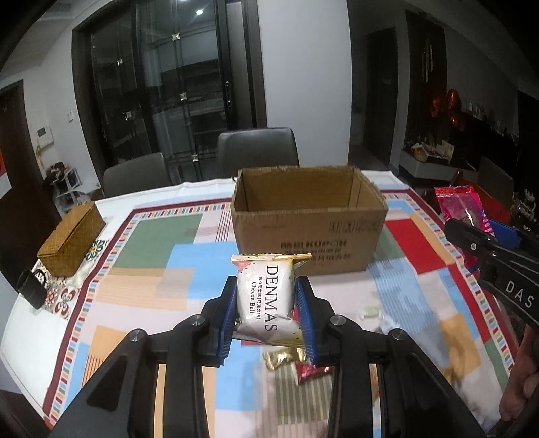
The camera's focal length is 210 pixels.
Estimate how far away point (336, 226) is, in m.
0.281
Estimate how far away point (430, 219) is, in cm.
45.8
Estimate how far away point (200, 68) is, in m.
1.051
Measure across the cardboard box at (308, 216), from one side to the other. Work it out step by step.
Actual span ≈ 19.8 cm
Edges: (308, 167), (310, 274)
Apparent span = √((310 - 308)² + (274 - 167)²) = 107 px
